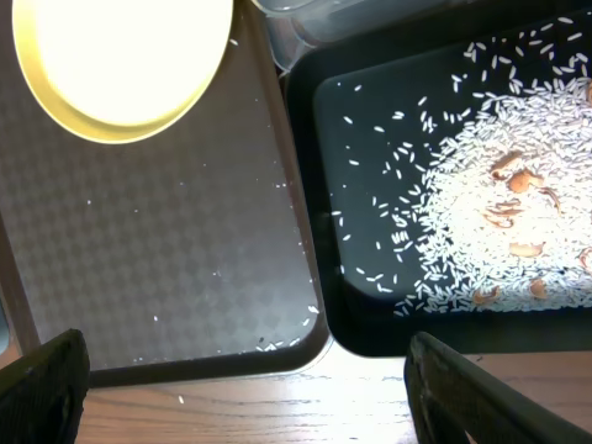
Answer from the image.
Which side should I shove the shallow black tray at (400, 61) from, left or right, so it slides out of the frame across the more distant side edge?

Right.

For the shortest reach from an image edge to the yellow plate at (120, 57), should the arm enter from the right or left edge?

Left.

